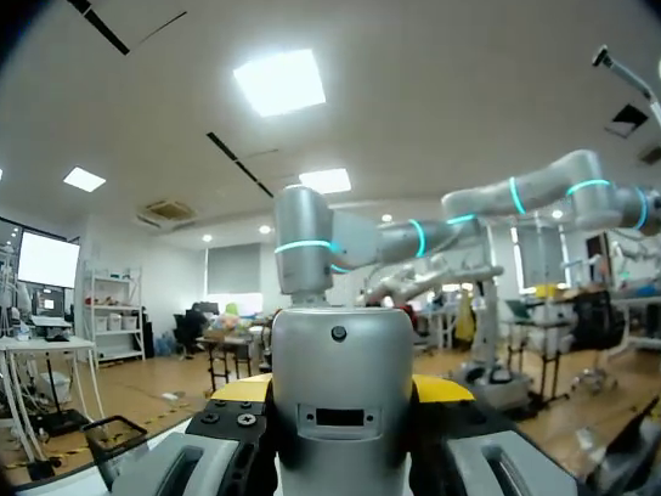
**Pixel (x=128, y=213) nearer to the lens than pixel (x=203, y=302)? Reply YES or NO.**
YES

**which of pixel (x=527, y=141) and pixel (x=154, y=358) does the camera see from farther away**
pixel (x=154, y=358)

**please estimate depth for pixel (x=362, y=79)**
5.6 ft

